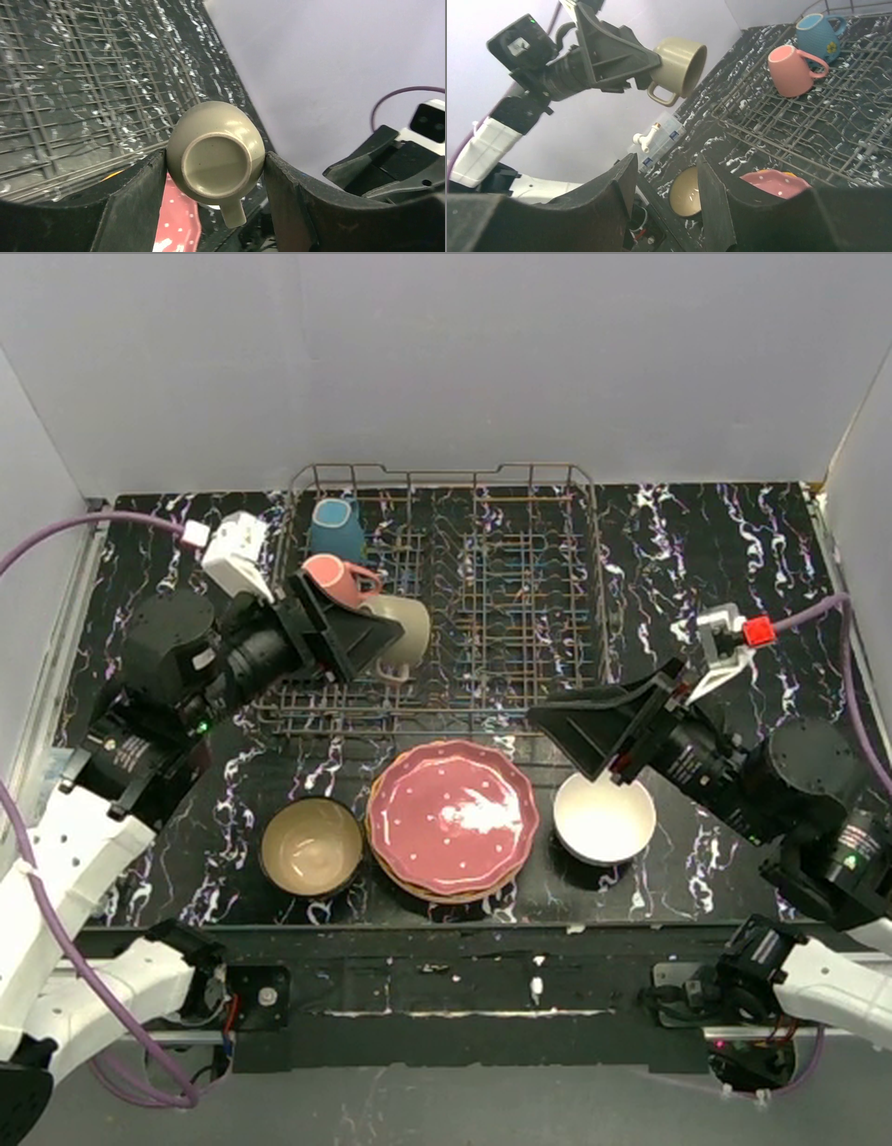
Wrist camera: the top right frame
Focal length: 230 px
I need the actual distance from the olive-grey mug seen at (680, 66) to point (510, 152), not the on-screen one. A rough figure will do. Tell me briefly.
The olive-grey mug seen at (680, 66) and point (510, 152) sit about 689 mm from each other.

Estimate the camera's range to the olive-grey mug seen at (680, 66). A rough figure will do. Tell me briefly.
The depth of the olive-grey mug seen at (680, 66) is 245 mm.

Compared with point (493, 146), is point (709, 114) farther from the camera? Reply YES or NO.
YES

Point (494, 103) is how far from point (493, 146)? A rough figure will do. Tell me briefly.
A straight line from point (493, 146) to point (494, 103) would be 351 mm long.

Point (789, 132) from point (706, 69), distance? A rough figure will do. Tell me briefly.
Straight-line distance, point (789, 132) to point (706, 69): 514 mm.

